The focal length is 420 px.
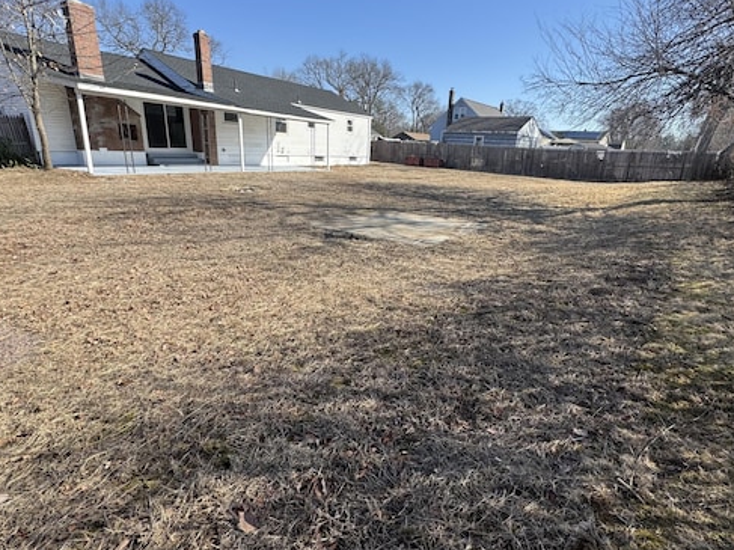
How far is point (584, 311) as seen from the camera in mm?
3550

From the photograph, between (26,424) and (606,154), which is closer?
(26,424)

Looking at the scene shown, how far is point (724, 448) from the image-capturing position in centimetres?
185

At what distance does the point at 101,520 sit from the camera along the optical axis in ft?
5.44

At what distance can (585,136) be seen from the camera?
57169 mm

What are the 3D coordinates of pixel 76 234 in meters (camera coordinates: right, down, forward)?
(-4.08, -0.58, 6.07)

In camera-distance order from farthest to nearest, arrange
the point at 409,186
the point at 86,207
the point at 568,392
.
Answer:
the point at 409,186, the point at 86,207, the point at 568,392

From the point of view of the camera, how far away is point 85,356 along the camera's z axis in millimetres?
2920

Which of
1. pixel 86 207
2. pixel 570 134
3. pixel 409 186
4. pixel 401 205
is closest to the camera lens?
pixel 86 207

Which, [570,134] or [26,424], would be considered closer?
[26,424]

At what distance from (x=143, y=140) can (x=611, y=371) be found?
1707 cm

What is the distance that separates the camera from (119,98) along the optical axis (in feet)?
46.7

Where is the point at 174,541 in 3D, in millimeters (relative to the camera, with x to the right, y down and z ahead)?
(-688, 957, 1551)

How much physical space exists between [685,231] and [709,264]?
2528 millimetres

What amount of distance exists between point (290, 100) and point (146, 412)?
2253 centimetres

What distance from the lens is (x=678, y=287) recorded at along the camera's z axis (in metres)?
4.03

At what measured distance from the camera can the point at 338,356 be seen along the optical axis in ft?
9.55

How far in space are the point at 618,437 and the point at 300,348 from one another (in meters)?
2.02

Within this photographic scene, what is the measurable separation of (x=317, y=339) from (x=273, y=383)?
0.64 m

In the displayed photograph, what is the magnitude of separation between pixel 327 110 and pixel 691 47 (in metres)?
19.3

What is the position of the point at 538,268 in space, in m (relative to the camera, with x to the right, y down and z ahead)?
(2.11, -0.08, 4.95)

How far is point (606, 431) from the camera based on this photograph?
2.03m
